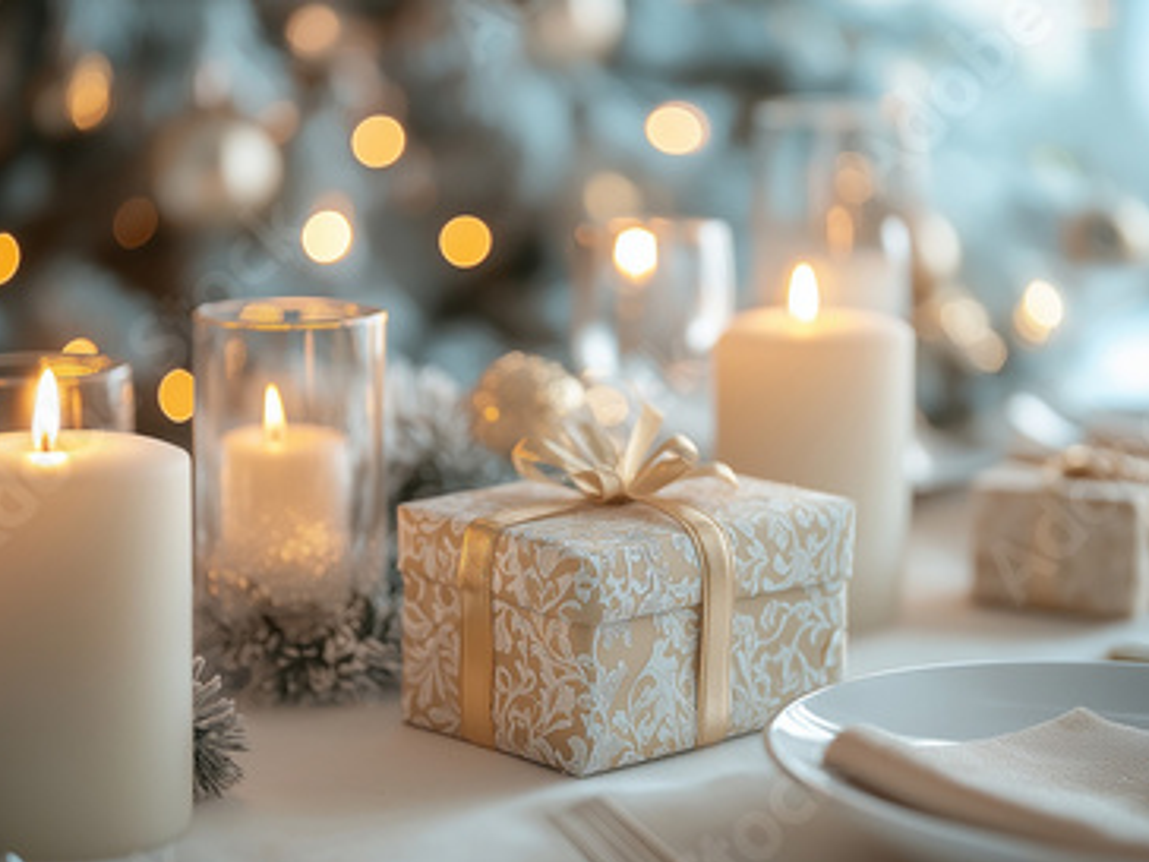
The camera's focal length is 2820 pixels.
How wide is the gold ornament ball at x=522, y=399 where the fingers would close on it, in inches?
Answer:
1.8
Can you see whether the gift box with lace pattern at x=620, y=617 or the gold ornament ball at x=522, y=399 is farther from the camera?
Answer:
gold ornament ball
Which one's further back, the white pillar candle at x=55, y=642 or the gold ribbon on gift box at x=601, y=487?
Answer:
gold ribbon on gift box
The gift box with lace pattern at x=620, y=617, length end to end, in inches?
Answer:
5.8
